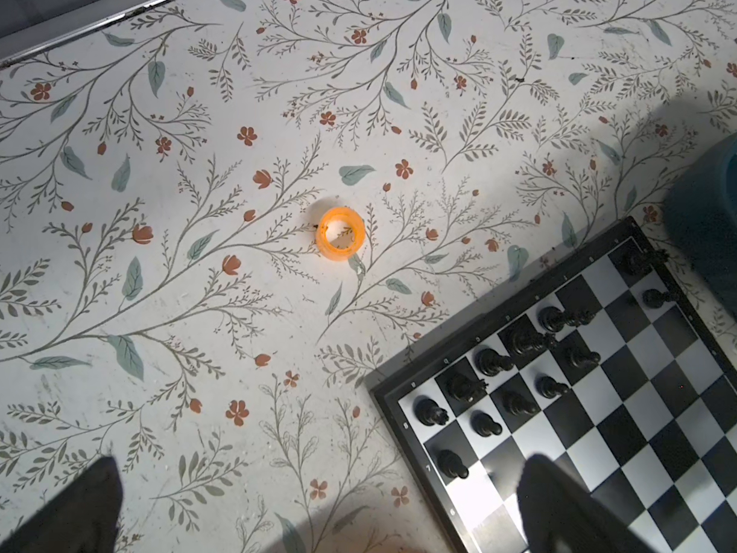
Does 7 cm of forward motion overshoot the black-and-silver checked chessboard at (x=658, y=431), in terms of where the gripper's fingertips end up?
no
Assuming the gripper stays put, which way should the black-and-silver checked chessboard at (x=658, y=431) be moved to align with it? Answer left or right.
left
